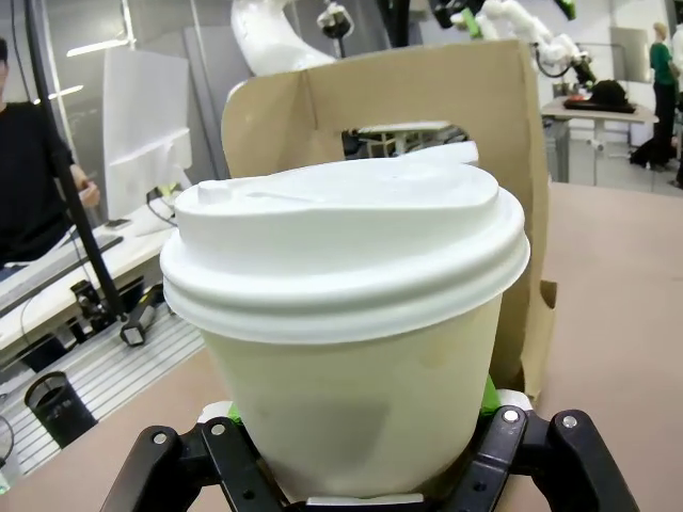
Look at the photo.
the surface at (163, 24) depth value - 2619mm.
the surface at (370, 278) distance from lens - 61mm.
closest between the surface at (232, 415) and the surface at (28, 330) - The surface at (232, 415).
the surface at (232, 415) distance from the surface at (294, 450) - 30mm.
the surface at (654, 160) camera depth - 3085mm.
